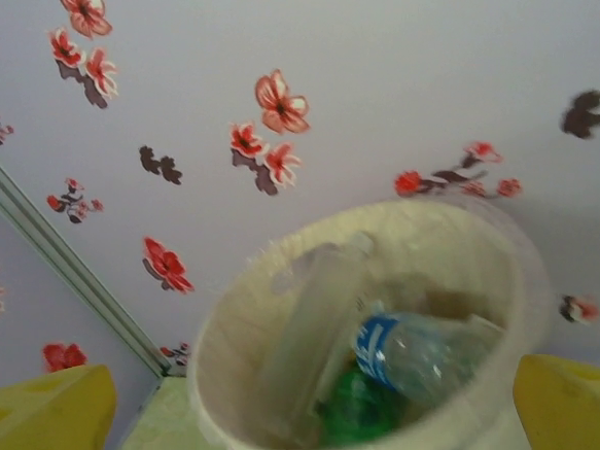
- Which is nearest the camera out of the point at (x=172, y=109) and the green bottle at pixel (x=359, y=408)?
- The green bottle at pixel (x=359, y=408).
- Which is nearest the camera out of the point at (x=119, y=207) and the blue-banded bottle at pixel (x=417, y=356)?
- The blue-banded bottle at pixel (x=417, y=356).
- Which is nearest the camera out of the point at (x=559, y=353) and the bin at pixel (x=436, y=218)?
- The bin at pixel (x=436, y=218).
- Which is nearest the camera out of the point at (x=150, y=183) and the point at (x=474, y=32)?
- The point at (x=474, y=32).
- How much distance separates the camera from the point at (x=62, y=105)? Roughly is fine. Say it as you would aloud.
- Five hundred twenty-five millimetres.
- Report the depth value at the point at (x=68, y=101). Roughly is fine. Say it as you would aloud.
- Five hundred eighteen millimetres.
